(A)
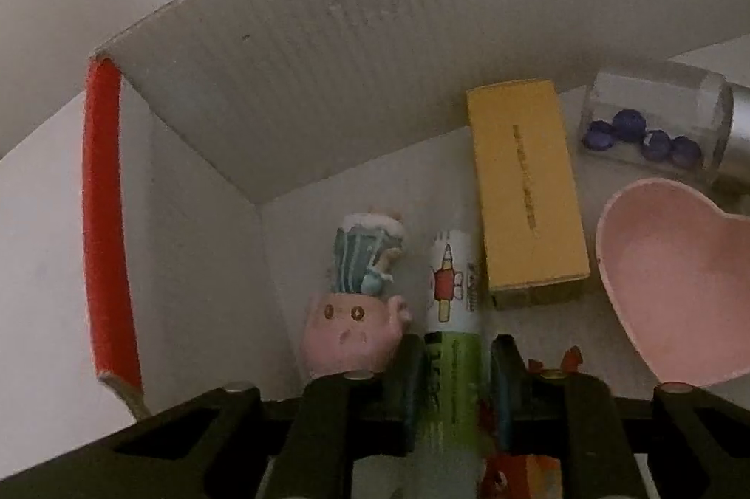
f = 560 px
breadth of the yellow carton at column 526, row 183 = 31 millimetres
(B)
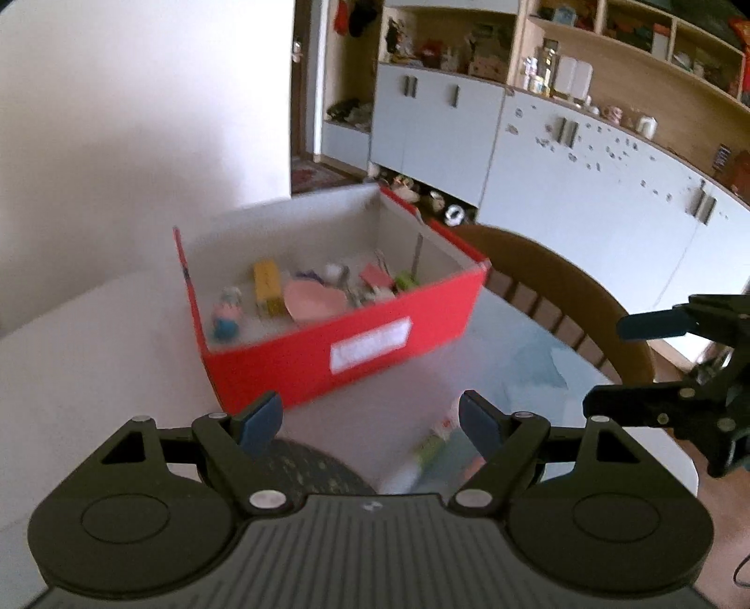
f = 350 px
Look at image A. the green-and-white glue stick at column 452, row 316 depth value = 172 millimetres
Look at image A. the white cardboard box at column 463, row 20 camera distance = 162 millimetres
